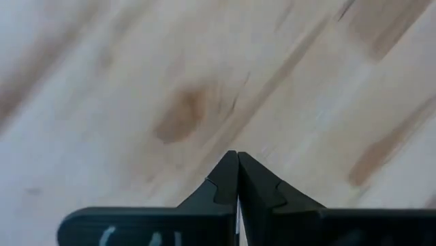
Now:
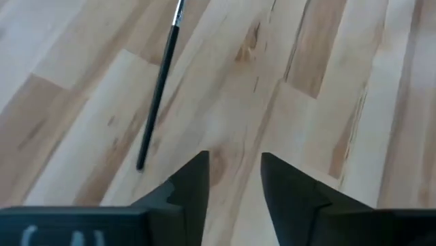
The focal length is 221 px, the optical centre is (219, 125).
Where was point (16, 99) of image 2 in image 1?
out of view
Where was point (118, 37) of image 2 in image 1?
out of view
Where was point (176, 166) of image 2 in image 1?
[128, 100]
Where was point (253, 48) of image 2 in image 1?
out of view
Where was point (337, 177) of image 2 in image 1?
[359, 184]
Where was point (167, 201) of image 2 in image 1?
on the gripper
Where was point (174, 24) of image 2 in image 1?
out of view
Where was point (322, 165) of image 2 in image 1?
[344, 162]
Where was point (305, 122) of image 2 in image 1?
[345, 92]
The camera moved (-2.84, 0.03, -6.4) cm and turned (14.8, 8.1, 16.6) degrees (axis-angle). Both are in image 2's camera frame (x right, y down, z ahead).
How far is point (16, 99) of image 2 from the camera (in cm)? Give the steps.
Match in image 1: out of view, so can't triangulate
Depth by eye ~ 15.4 cm
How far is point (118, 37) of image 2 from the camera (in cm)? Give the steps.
Match in image 1: out of view, so can't triangulate
Depth by eye ~ 18.0 cm
